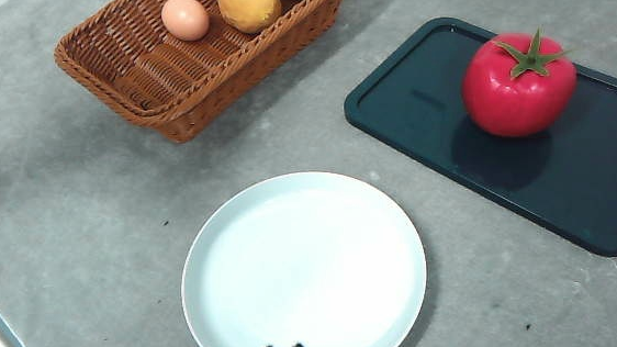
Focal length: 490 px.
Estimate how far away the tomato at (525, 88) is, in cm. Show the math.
Real span ≈ 7.9 cm
Opposite edges: (473, 56), (561, 111)
Span in the image = √((561 - 473)² + (111 - 56)²) = 104 px
Depth = focal length · real span / span in the image = 490 · 7.9 / 104 = 37.2 cm
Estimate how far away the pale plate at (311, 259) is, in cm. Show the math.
Real span ≈ 18.3 cm
Opposite edges: (183, 297), (424, 263)
Span in the image = √((424 - 183)² + (297 - 263)²) = 243 px
Depth = focal length · real span / span in the image = 490 · 18.3 / 243 = 36.9 cm
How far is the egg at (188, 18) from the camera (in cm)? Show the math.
Real span ≈ 4.9 cm
Opposite edges: (161, 18), (208, 18)
Span in the image = 208 - 161 = 47 px
Depth = focal length · real span / span in the image = 490 · 4.9 / 47 = 51.1 cm
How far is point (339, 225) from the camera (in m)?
0.40
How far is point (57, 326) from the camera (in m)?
0.41
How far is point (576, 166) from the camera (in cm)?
39.1
